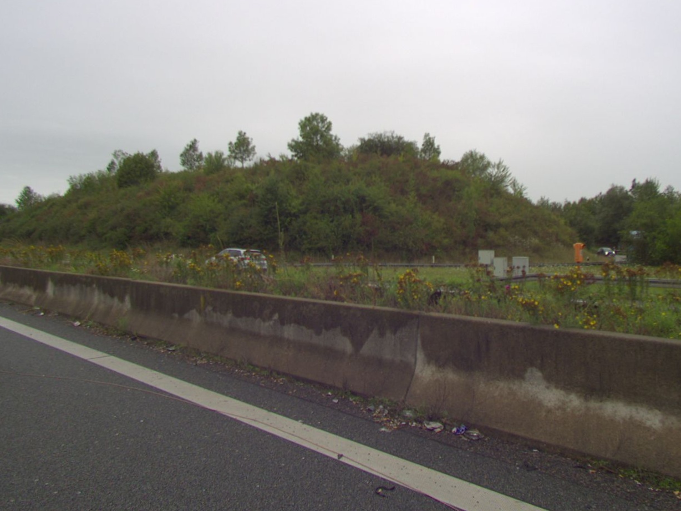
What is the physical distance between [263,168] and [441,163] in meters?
25.1

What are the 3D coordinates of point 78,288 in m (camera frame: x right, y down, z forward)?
(-4.95, 0.59, 10.70)

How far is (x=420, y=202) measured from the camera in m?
66.9

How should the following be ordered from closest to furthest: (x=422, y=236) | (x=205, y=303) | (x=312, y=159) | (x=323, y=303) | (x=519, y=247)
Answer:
(x=323, y=303), (x=205, y=303), (x=422, y=236), (x=519, y=247), (x=312, y=159)

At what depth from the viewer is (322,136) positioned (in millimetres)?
75983

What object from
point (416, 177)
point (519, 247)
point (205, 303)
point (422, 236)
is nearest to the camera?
point (205, 303)

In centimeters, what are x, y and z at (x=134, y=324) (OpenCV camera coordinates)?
(-312, 101, 855)

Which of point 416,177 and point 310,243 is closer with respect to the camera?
point 310,243

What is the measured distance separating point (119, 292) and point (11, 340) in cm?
164

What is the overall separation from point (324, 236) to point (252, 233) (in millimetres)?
7378

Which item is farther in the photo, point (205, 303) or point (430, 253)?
point (430, 253)

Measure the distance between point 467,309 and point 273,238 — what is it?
53.6 meters

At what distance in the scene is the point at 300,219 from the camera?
59192mm

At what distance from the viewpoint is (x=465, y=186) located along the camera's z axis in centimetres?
7036

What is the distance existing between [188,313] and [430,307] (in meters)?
3.76

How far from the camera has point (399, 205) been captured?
208 ft

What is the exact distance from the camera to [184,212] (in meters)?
66.3

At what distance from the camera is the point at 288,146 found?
76840 millimetres

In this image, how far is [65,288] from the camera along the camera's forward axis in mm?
11190

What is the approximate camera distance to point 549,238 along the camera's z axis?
6884 cm

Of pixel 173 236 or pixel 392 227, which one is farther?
pixel 173 236

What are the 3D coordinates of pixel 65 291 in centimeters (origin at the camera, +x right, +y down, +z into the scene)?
(-543, 68, 1121)

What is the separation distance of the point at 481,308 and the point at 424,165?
242 ft
